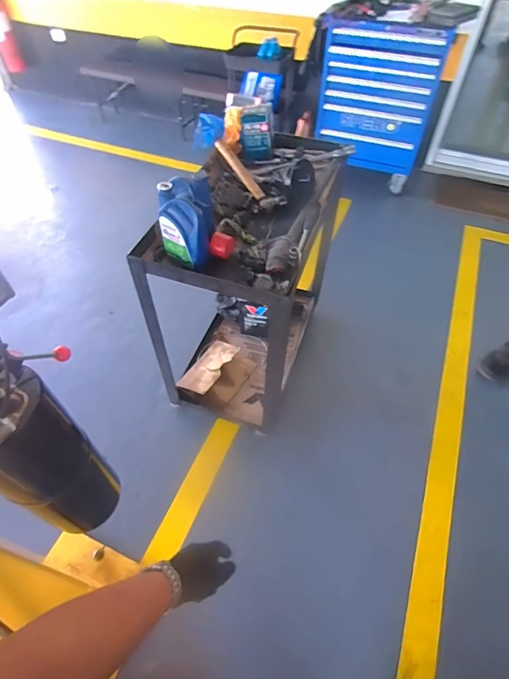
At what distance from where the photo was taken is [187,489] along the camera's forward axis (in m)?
1.53

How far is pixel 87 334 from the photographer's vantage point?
1942mm

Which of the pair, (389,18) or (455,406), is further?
(389,18)

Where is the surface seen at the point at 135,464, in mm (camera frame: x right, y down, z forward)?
(-479, 502, 1571)

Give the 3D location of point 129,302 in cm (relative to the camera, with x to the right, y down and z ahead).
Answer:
(-64.5, -19.3, 202.1)

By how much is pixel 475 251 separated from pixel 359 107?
1.12 metres

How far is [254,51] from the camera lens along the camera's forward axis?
2349 mm

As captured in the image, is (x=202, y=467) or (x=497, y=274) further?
(x=497, y=274)

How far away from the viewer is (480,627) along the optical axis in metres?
1.80

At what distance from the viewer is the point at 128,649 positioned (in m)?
0.45

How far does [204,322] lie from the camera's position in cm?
186.5

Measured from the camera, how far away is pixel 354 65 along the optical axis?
89.87 inches

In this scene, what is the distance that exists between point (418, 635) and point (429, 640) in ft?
0.10

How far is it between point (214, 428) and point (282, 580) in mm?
638

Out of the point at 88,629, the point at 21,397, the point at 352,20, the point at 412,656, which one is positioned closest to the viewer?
the point at 88,629

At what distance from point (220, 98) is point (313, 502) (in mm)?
2317

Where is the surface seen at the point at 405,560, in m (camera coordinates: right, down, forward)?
(0.526, 0.772, 1.367)

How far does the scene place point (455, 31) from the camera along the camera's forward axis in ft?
6.74

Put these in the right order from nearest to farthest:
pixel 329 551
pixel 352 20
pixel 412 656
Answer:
pixel 412 656 → pixel 329 551 → pixel 352 20

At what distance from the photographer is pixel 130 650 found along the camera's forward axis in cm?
45.0

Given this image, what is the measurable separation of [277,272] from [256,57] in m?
2.03

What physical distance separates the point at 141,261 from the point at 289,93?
1.95 meters

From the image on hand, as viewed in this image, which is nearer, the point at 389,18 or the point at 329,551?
the point at 329,551
